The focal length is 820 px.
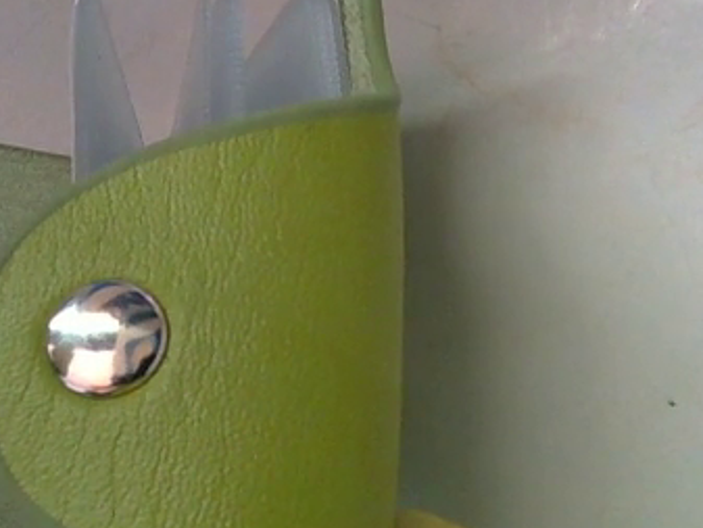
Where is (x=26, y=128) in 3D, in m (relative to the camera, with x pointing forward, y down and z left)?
(0.215, -0.036, 0.085)

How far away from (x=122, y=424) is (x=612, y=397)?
0.062 meters

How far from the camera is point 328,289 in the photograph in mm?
71

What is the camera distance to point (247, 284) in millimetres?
68

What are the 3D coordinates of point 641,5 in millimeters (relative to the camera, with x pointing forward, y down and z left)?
(104, -33, -37)

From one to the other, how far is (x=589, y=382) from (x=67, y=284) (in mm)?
66

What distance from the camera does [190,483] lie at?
0.064 metres

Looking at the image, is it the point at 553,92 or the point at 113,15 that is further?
the point at 113,15

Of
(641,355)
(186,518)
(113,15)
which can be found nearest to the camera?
(186,518)

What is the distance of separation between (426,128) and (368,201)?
0.175 feet

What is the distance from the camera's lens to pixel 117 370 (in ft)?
0.213

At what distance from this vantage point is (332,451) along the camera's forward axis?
6.8 centimetres

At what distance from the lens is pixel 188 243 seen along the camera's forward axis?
0.225 ft

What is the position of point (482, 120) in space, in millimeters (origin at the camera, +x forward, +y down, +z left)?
(118, -21, -19)

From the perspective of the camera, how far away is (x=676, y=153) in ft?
0.324

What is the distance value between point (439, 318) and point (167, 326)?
2.37 inches

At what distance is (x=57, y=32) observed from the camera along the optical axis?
0.684 ft

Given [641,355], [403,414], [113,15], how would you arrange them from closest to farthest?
[641,355] → [403,414] → [113,15]

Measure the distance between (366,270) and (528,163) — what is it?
4.8 cm

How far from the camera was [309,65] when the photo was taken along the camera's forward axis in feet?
0.300

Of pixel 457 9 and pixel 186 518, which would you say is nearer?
pixel 186 518

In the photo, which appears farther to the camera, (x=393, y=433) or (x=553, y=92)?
(x=553, y=92)
